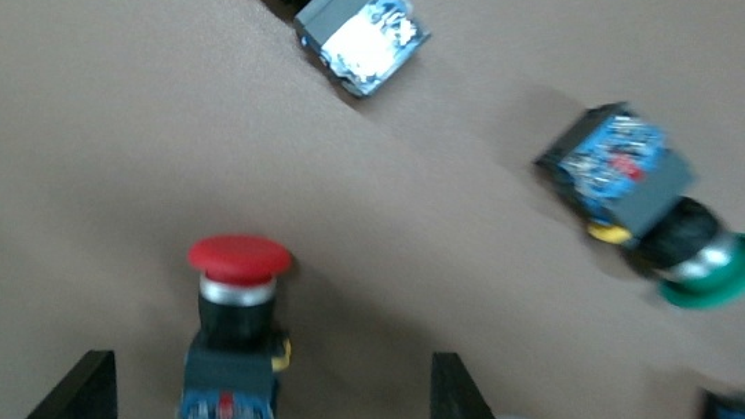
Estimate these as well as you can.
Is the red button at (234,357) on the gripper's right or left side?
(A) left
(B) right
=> A
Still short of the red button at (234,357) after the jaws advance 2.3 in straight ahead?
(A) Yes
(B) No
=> B
